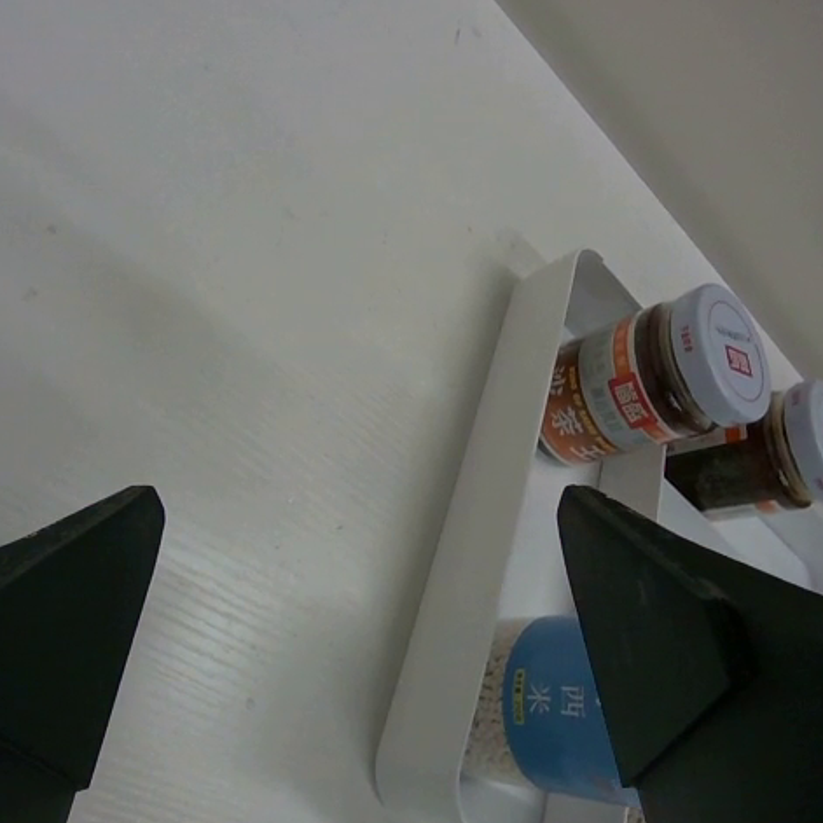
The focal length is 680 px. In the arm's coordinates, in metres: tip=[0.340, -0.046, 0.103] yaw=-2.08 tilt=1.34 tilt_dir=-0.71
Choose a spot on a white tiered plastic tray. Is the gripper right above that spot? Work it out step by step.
White tiered plastic tray: pixel (498, 560)
Where the gripper would land: (180, 562)
Gap right in the picture ~ 0.102 m
Gap up in the picture ~ 0.006 m
Picture right, in the arm's axes = (cos(yaw), sin(yaw)) = (cos(-2.08), sin(-2.08)) = (-0.487, -0.873)
Picture up, in the arm's axes = (-sin(yaw), cos(yaw)) = (0.873, -0.487)
Move = gap right * picture right + gap up * picture up = 0.102 * (-0.487, -0.873) + 0.006 * (0.873, -0.487) = (-0.044, -0.092) m
New position = tip + move = (0.340, -0.046) + (-0.044, -0.092) = (0.296, -0.138) m
Distance to move = sqrt((-0.044)**2 + (-0.092)**2) = 0.102 m
Lined up (within 0.02 m)? 0.102 >= 0.02, so no
